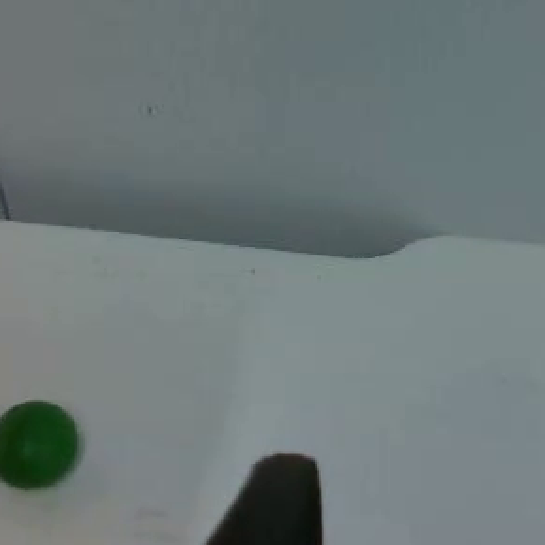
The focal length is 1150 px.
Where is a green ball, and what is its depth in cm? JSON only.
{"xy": [33, 445], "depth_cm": 57.7}
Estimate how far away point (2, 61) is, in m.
0.68
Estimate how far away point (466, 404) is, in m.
0.65
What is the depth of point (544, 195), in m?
0.70
